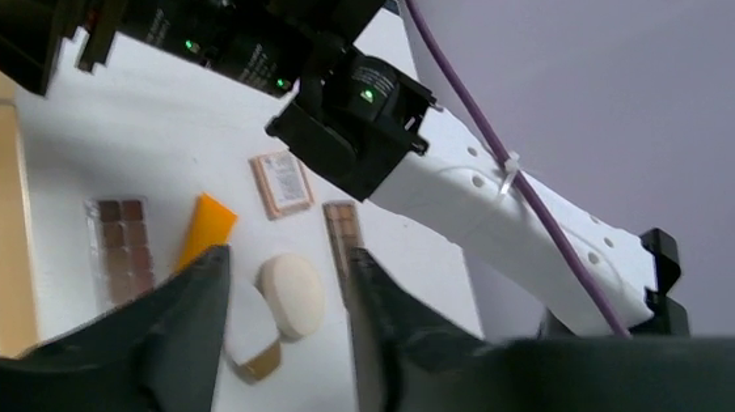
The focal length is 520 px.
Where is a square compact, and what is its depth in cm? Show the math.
Position in the image: (284, 183)
Edges: (271, 153), (293, 214)
Size in the image = √((293 - 271)² + (214 - 153)²) = 65 px
Actual size ≈ 7.1 cm
Distance from the camera = focal length · actual size / size in the image = 520 · 7.1 / 65 = 56.8 cm
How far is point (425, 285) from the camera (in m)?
0.751
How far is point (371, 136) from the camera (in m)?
0.293
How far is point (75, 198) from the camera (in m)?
0.407
